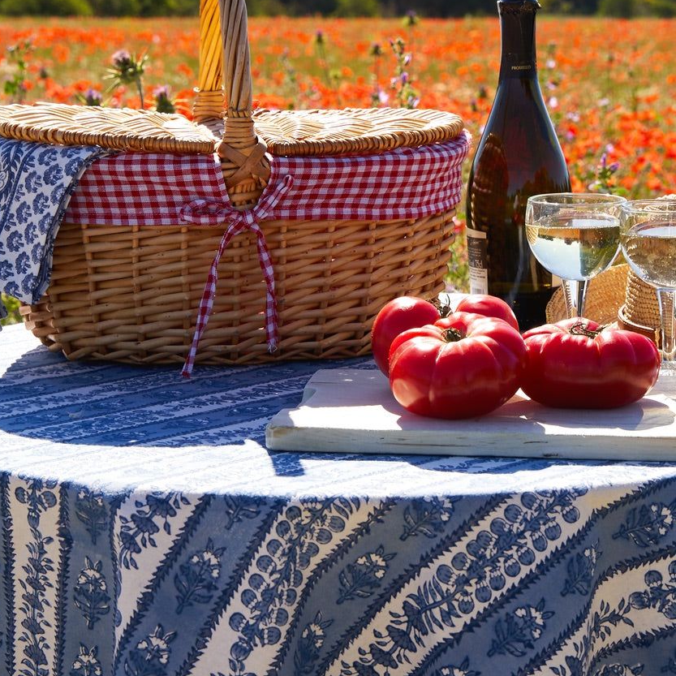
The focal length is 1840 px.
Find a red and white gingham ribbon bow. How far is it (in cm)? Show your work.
Pixel: (232, 228)
Endpoints: (187, 376), (286, 175)
Size in the image = sqrt((286 - 187)**2 + (376 - 175)**2) = 224 px
Real size ~ 18.1 cm
Depth = focal length * real size / size in the image = 1840 * 18.1 / 224 = 148.7 cm
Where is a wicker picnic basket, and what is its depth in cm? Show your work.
Pixel: (176, 260)
Endpoints: (59, 233), (449, 209)
Size in the image = sqrt((449 - 59)**2 + (233 - 209)**2) = 391 px
Real size ~ 32.5 cm
Depth = focal length * real size / size in the image = 1840 * 32.5 / 391 = 152.9 cm
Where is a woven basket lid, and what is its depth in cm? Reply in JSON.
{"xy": [207, 133], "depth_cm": 153.3}
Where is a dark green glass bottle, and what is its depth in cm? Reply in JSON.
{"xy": [514, 170], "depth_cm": 163.5}
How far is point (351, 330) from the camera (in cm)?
155.8
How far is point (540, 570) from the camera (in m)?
1.210
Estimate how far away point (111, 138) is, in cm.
148.0
